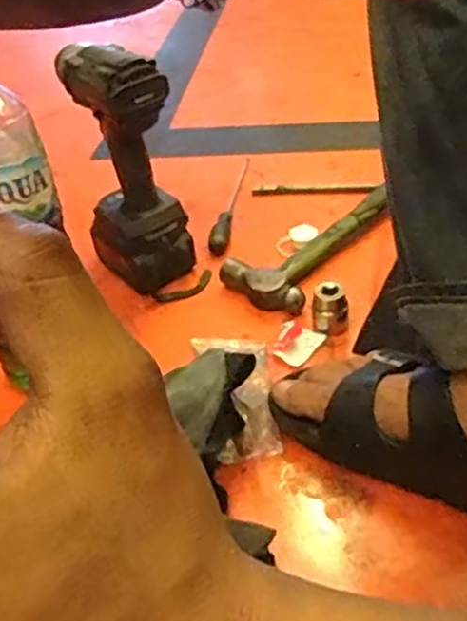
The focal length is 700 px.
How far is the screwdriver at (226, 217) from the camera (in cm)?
88.0
